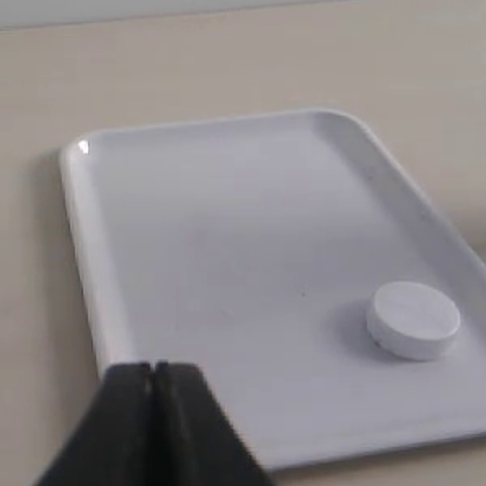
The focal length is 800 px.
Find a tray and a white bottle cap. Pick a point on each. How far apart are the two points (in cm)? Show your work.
Tray: pixel (240, 242), depth ≈ 43.2 cm
White bottle cap: pixel (413, 320), depth ≈ 36.6 cm
Difference in the image plane ≈ 7.8 cm
Depth difference = 43.2 − 36.6 = 6.6 cm
Straight-line distance = √(difference in the image plane² + depth difference²) = √(7.8² + 6.6²) = 10.2 cm
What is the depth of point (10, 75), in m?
0.604
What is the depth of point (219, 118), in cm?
52.5
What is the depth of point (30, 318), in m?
0.388
